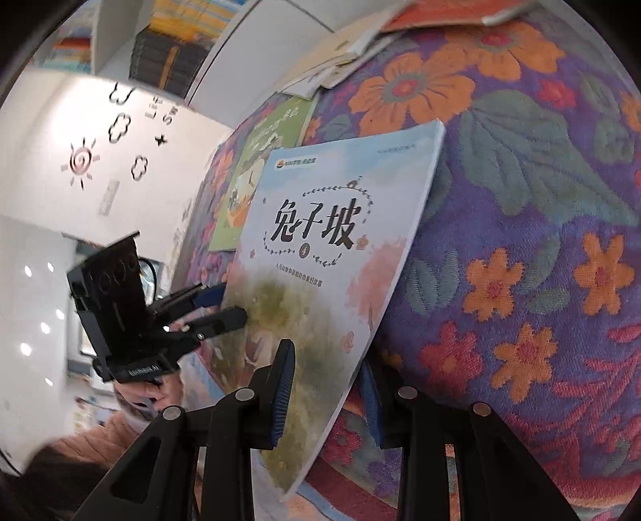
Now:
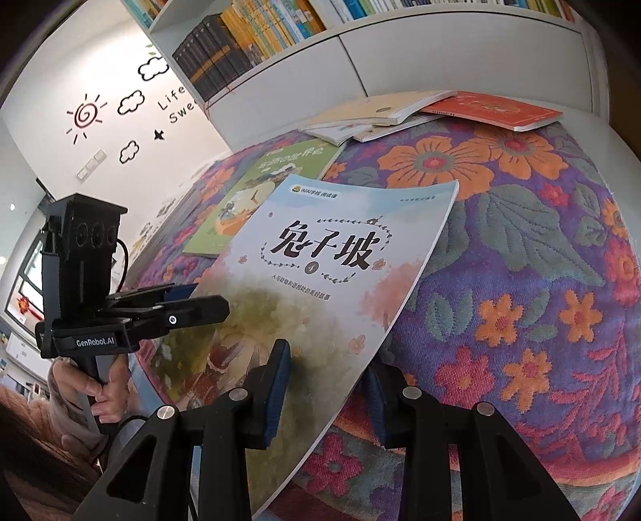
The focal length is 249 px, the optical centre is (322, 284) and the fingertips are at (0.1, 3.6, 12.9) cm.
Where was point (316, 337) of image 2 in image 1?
[316, 327]
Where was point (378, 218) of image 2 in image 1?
[357, 180]
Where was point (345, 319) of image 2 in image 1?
[337, 309]
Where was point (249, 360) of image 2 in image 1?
[270, 352]
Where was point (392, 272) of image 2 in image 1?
[374, 254]
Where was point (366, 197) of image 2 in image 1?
[342, 153]
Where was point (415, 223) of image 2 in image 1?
[395, 184]
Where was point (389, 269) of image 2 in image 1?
[371, 249]
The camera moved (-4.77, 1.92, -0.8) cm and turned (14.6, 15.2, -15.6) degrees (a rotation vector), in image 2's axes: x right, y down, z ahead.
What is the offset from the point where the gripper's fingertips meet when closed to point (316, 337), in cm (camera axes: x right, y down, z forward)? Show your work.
In image 1: (316, 327)
Lens distortion: small
Without the rotation = (316, 327) rotated by (-14.6, -15.2, 15.6) degrees = (222, 387)
Shift in x = 222 - 316 = -94 px
Pixels from centre = 222 - 322 = -100 px
Depth = (focal length · move right - pixels from centre · move ahead) / shift = (249 · (-4.77) - (-100) · (-0.8)) / (-94) = (-1187.73 - 80) / (-94) = -1267.73 / (-94) = 13.5 cm
Right of the camera = (x - centre x) · depth / focal length = (316 - 322) · 13.5 / 249 = -0.3 cm
Down from the camera = (y - centre y) · depth / focal length = (337 - 284) · 13.5 / 249 = 2.9 cm
Offset = (right, down, depth) - fingertips = (-0.3, 2.9, 13.5) - (0.1, 3.6, 12.9) = (-0.4, -0.7, 0.6) cm
Between the fingers? maybe
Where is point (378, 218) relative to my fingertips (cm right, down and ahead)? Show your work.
In image 1: (357, 180)
Lens distortion: small
Without the rotation = (357, 180) rotated by (-14.6, -15.2, 15.6) degrees = (307, 252)
Shift in x = 307 - 378 = -71 px
Pixels from centre = 307 - 322 = -15 px
Depth = (focal length · move right - pixels from centre · move ahead) / shift = (249 · (-4.77) - (-15) · (-0.8)) / (-71) = (-1187.73 - 12) / (-71) = -1199.73 / (-71) = 16.9 cm
Right of the camera ≈ 3.9 cm
Down from the camera ≈ -4.7 cm
Offset = (right, down, depth) - fingertips = (3.9, -4.7, 16.9) - (0.1, 3.6, 12.9) = (3.8, -8.3, 4.0) cm
Between the fingers? no
